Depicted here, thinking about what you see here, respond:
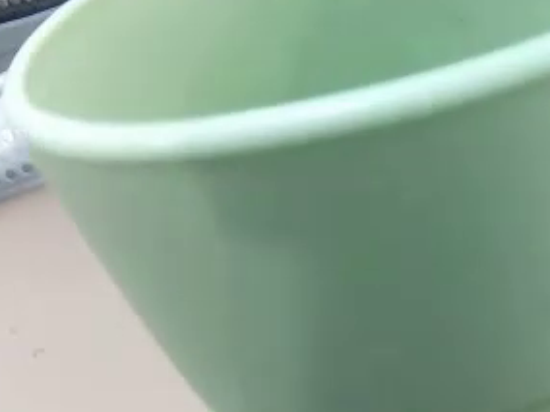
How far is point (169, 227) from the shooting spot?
64 mm

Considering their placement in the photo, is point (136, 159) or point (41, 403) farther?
point (41, 403)

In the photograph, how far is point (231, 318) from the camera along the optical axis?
7.0cm

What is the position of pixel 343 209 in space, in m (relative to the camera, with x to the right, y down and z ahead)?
(0.006, 0.000, 0.058)

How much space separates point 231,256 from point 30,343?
26.3cm

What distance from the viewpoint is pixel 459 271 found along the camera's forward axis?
0.061 m

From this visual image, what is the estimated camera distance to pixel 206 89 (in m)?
0.108

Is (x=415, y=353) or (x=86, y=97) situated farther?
(x=86, y=97)

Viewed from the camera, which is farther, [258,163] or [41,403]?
[41,403]

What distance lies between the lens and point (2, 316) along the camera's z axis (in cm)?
32.0

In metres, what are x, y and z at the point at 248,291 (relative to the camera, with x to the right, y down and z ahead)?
(-0.003, 0.008, 0.066)

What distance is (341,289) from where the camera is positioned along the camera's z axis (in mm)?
63

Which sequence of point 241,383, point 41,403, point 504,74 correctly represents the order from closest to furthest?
point 504,74 → point 241,383 → point 41,403

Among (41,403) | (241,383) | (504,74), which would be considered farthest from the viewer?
(41,403)

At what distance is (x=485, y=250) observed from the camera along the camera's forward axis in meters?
0.060

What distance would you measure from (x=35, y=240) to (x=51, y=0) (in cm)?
14.7

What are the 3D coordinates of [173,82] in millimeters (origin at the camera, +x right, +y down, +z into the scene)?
(-16, -19, 105)

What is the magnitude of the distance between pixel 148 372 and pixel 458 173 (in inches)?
8.92

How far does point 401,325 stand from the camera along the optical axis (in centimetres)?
6.5

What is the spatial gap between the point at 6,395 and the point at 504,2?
0.832 feet

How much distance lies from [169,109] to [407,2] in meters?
0.042

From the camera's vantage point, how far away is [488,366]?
0.069 m
